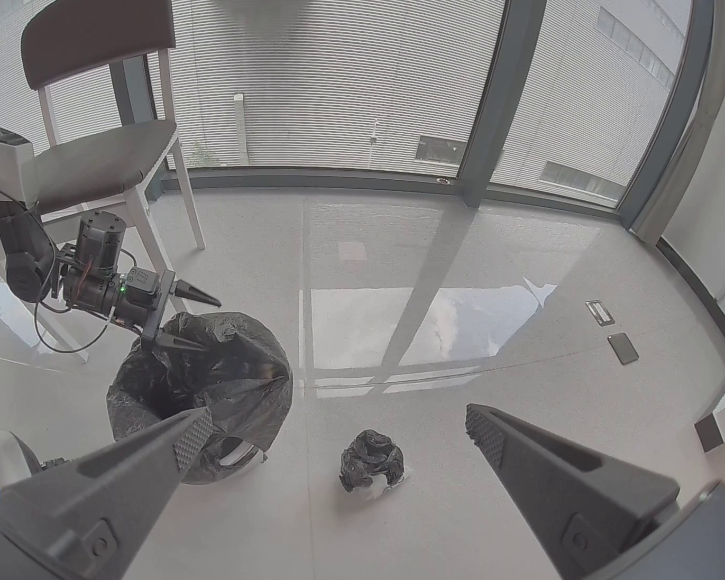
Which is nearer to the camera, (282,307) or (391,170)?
(282,307)

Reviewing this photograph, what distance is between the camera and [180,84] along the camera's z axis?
763 millimetres

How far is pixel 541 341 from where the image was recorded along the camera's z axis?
75.6 cm

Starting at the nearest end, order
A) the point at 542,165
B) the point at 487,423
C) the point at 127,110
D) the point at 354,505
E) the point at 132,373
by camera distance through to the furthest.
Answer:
the point at 487,423
the point at 132,373
the point at 354,505
the point at 127,110
the point at 542,165

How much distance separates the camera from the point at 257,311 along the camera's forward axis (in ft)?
2.27

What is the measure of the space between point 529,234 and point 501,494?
1088 millimetres

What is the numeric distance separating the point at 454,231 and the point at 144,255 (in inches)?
45.76

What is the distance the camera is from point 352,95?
95.3 centimetres

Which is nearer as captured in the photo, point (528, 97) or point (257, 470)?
point (257, 470)

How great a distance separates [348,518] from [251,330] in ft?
1.31

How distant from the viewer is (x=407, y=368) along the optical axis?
649 millimetres

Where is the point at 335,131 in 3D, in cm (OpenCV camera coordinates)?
(-10.5, -66.8, 104.9)

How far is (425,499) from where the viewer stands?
1.496 ft

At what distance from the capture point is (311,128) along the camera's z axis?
1018 millimetres

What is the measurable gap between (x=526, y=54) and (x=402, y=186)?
774 millimetres

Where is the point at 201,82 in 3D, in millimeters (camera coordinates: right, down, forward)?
(-615, -810, 782)

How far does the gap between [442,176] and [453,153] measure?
0.12 metres

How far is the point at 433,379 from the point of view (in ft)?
2.09

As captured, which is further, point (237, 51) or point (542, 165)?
point (542, 165)

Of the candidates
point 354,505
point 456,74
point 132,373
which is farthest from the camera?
point 456,74

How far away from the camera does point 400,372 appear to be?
0.64 m

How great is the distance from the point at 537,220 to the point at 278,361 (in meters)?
1.49

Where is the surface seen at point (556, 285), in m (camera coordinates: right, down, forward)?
(0.759, -0.011, 0.953)
